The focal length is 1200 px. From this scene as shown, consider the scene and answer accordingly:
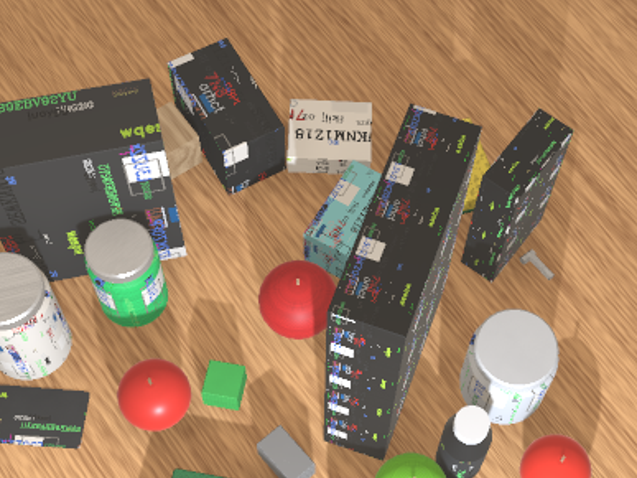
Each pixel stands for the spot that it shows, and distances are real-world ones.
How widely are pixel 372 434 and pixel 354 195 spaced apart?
239 mm

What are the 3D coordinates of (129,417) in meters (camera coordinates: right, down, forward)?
(-0.164, 0.156, 1.066)

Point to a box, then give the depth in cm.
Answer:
[516, 193], 101.8 cm

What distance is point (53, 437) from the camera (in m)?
1.096

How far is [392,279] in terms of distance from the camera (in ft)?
2.766

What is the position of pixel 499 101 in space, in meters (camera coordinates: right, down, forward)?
(0.192, -0.146, 1.264)

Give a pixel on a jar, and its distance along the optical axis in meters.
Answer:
(125, 272), 1.048 meters

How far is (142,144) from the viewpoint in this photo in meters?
0.990

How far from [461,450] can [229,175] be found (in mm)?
359

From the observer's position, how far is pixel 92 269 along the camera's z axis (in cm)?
105.2

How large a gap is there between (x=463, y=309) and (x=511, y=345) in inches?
5.01

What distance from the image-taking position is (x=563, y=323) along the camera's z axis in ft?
3.764

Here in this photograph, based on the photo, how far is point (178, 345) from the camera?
1.137 metres

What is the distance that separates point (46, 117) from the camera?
1000mm

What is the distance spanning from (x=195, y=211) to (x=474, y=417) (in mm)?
371

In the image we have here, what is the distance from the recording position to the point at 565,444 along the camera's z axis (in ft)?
3.397
